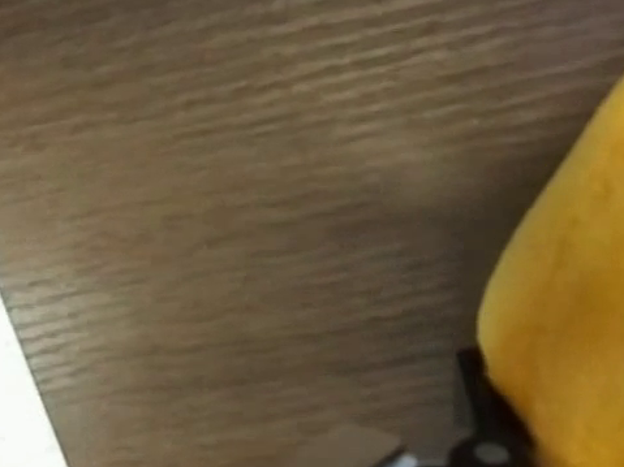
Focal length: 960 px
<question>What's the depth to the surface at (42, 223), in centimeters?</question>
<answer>Roughly 20 centimeters</answer>
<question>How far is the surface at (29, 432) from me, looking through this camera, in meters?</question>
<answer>Roughly 1.06 meters</answer>
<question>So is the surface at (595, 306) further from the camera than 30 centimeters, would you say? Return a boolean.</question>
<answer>False</answer>
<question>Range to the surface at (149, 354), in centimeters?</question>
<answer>Roughly 21 centimeters</answer>
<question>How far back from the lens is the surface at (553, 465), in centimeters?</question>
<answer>Roughly 14 centimeters</answer>
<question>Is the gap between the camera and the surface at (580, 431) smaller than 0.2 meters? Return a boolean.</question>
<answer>True</answer>
